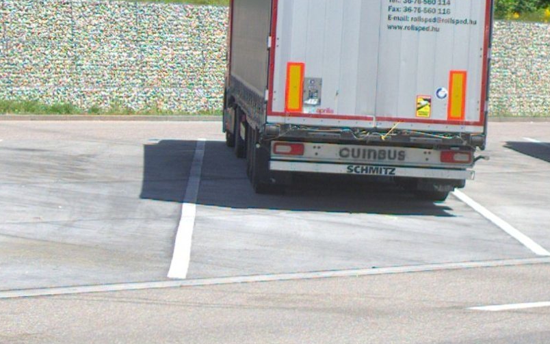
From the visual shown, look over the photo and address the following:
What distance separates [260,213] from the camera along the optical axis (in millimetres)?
25830

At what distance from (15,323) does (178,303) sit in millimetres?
1961

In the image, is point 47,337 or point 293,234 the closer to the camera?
point 47,337

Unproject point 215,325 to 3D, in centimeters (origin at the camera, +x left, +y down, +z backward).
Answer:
(38, 99, -1514)

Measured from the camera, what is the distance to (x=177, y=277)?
1907 centimetres

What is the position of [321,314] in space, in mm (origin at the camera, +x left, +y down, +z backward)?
(-316, 958, -15940)

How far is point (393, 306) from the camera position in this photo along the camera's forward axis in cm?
1682

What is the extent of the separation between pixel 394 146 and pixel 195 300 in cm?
1015

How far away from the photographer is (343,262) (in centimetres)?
2107

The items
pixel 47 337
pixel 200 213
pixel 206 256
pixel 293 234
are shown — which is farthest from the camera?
pixel 200 213

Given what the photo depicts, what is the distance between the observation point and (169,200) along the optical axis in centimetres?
2732

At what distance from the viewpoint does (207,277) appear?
756 inches

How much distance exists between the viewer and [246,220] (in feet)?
81.4

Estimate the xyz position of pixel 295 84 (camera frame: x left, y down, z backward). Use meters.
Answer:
(-0.24, -0.99, -26.80)

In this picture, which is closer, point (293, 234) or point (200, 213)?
point (293, 234)

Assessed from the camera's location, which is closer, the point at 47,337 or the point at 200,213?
the point at 47,337

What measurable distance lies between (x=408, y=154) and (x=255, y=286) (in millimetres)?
8557

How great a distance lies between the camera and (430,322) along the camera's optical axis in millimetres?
15496

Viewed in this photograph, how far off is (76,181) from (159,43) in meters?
24.7

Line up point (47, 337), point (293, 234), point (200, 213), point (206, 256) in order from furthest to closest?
point (200, 213)
point (293, 234)
point (206, 256)
point (47, 337)

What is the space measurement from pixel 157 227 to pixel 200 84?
105 feet

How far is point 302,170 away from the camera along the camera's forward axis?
95.4 feet

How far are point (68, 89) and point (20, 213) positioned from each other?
92.0 ft
